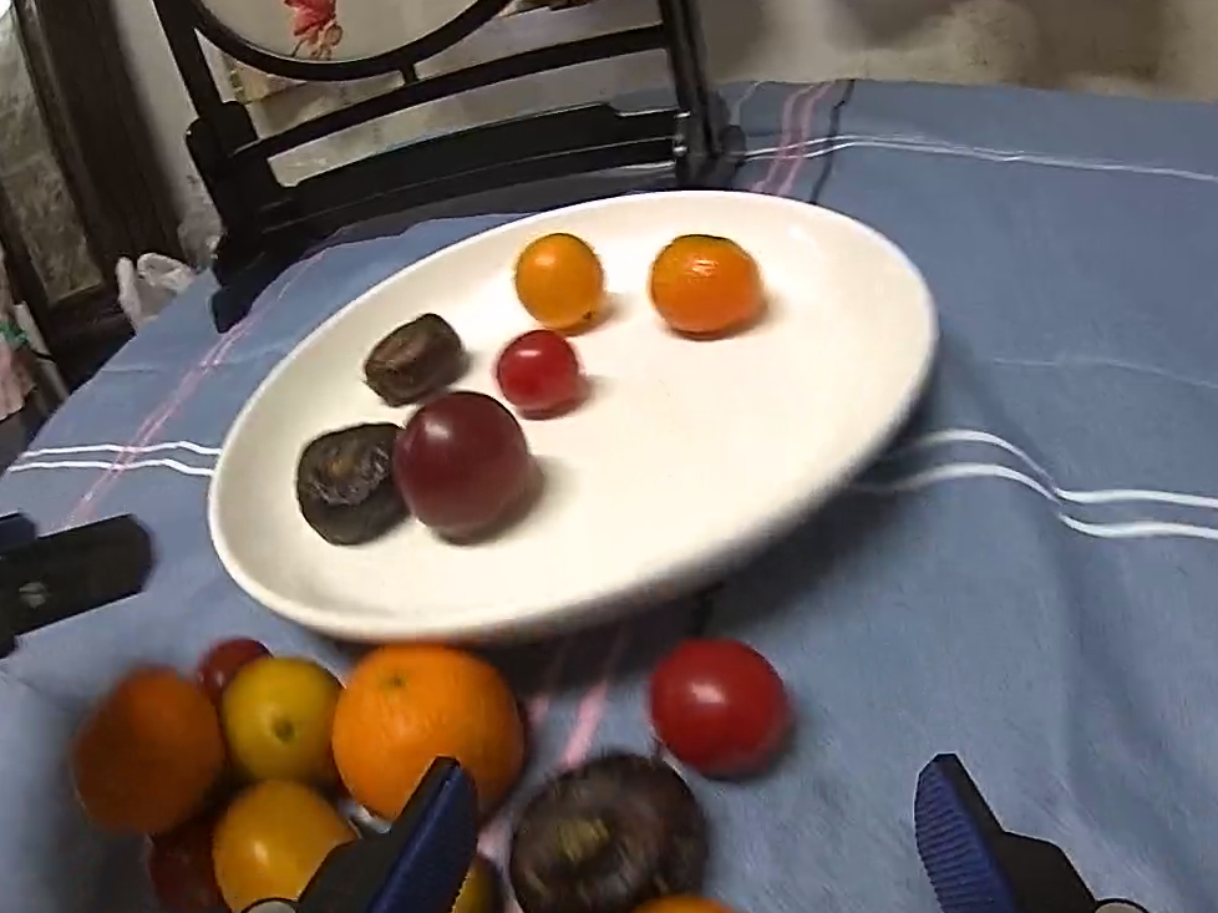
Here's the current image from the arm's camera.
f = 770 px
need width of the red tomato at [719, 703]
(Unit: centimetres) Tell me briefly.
About 2.9 cm across.
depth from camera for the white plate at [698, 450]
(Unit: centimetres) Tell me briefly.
Maybe 23.9 cm.
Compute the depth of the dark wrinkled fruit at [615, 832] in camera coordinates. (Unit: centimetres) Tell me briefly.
Approximately 14.4 cm.
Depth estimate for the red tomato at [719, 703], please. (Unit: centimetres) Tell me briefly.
Estimated at 15.6 cm.
